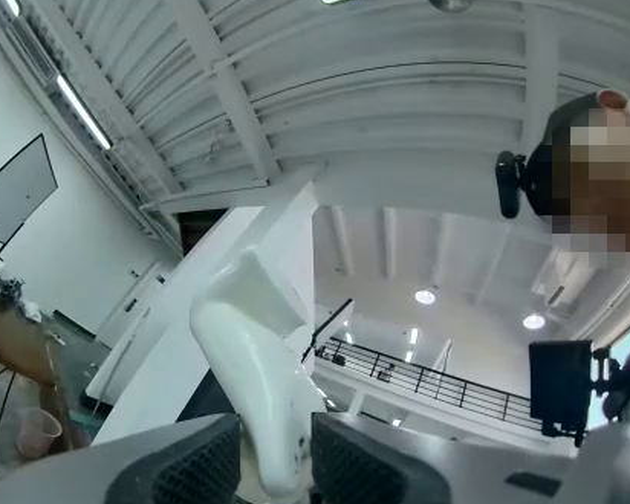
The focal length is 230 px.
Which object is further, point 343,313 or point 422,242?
point 422,242

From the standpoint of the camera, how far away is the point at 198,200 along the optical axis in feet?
8.703

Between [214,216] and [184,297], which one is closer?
[184,297]

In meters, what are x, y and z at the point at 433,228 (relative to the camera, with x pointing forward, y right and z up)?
(6.203, 3.208, 0.713)

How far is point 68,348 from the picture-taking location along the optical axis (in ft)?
5.745

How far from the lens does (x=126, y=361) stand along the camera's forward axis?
4.361ft

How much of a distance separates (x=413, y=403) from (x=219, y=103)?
728.1 cm

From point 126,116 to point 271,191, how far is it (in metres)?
2.274

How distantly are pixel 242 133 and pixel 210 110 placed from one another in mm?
556

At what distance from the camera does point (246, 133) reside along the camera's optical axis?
1860mm

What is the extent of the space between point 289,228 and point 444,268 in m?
6.647

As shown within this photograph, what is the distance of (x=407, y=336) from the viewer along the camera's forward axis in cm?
725.3

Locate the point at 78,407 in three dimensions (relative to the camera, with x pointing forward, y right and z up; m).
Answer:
(0.947, -1.818, -1.131)

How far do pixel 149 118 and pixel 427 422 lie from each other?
8712 millimetres

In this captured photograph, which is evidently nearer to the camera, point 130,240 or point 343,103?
point 343,103

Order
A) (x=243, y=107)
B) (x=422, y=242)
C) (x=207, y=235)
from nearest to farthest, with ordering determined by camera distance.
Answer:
(x=243, y=107)
(x=207, y=235)
(x=422, y=242)

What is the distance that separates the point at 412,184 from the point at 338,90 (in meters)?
0.817

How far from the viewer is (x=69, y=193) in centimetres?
261.3

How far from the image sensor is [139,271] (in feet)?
12.609

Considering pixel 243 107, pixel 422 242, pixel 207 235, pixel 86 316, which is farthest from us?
pixel 422 242

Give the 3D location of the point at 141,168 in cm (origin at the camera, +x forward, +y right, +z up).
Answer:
(299.9, -261.2, 143.8)

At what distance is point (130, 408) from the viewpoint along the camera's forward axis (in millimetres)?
752

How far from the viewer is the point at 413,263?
7.312m
